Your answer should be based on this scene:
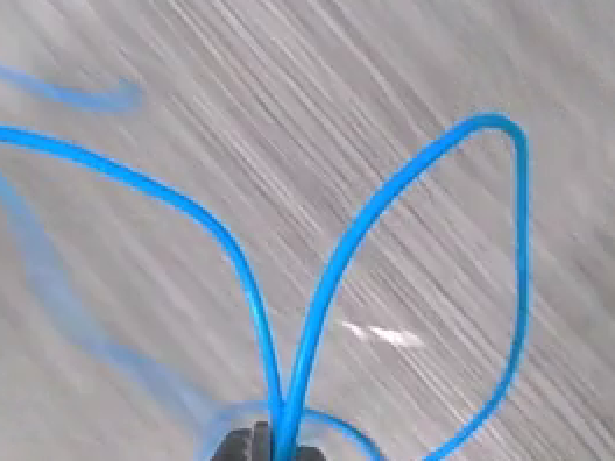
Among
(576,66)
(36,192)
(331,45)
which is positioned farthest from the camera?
(36,192)

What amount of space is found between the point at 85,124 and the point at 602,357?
17.7 cm

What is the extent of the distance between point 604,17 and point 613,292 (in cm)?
7.3

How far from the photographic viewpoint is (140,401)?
31.9cm

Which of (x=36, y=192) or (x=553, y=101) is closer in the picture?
(x=553, y=101)

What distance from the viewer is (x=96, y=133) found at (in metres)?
0.329

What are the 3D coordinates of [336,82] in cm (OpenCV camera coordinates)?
(0.8, -4.2, 30.1)

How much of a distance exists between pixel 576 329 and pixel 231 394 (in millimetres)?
105

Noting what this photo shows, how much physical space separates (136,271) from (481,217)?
11.1cm

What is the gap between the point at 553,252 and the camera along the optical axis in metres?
0.276

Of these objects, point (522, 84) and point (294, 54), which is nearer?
point (522, 84)

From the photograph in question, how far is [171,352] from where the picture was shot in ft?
1.035

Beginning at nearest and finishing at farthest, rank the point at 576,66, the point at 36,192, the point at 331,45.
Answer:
the point at 576,66 → the point at 331,45 → the point at 36,192

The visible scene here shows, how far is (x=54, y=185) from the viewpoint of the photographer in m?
0.334

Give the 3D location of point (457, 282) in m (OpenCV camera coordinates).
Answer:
(0.042, 0.015, 0.284)

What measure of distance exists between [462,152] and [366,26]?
47mm

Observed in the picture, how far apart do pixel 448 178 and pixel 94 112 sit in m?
0.119

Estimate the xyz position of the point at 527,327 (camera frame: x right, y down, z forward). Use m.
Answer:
(0.060, 0.027, 0.277)

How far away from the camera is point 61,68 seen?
1.099ft

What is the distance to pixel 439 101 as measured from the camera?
11.39 inches

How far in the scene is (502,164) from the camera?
282mm

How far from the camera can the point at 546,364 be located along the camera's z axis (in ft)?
0.901
